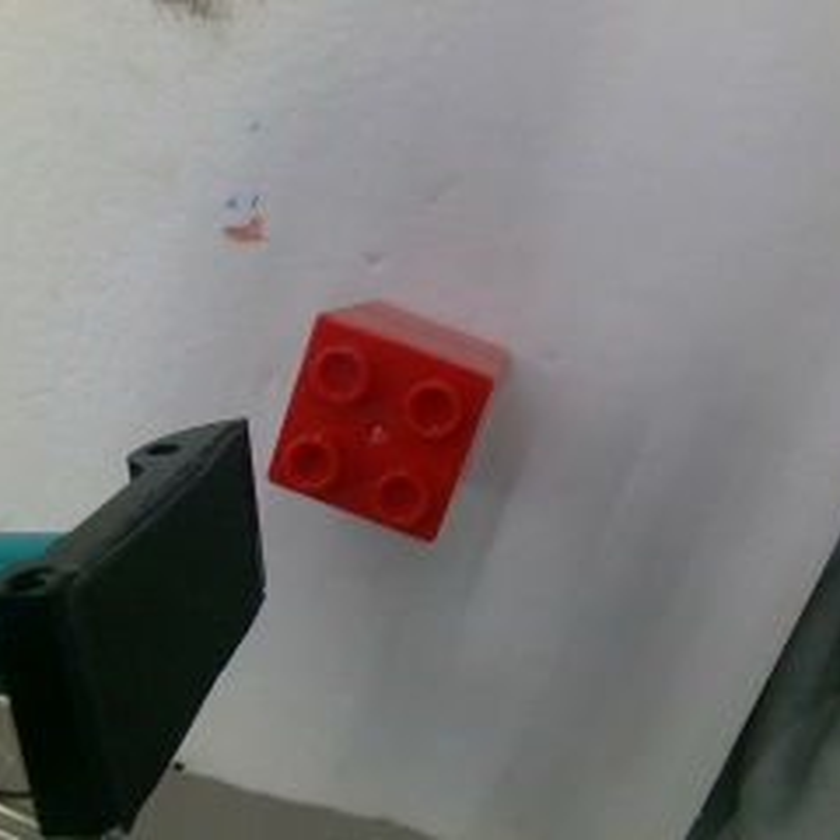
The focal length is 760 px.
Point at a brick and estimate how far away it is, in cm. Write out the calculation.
Pixel: (386, 421)
Opposite edges: (299, 381), (472, 448)
Size in the image = sqrt((472 - 299)^2 + (448 - 381)^2) = 186 px
Real size: about 3.1 cm
Depth = focal length * real size / size in the image = 760 * 3.1 / 186 = 12.7 cm
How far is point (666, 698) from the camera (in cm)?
17.0
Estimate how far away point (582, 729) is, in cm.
17.3
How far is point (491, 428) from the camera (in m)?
0.163
